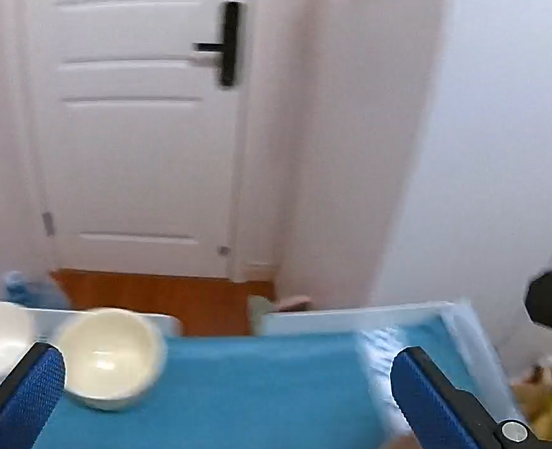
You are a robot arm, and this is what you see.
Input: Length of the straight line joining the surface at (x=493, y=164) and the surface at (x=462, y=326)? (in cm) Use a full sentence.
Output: The straight-line distance between the surface at (x=493, y=164) and the surface at (x=462, y=326) is 24.6 centimetres.
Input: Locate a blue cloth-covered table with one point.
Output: (x=261, y=407)
